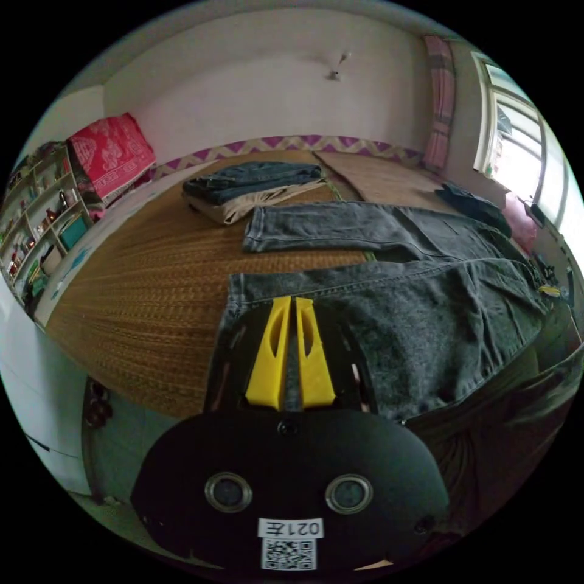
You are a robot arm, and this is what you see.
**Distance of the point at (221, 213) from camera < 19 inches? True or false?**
true

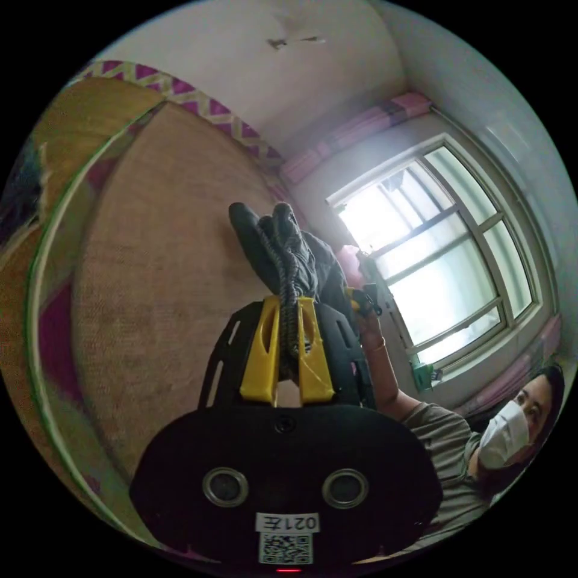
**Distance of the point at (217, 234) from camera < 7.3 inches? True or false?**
false

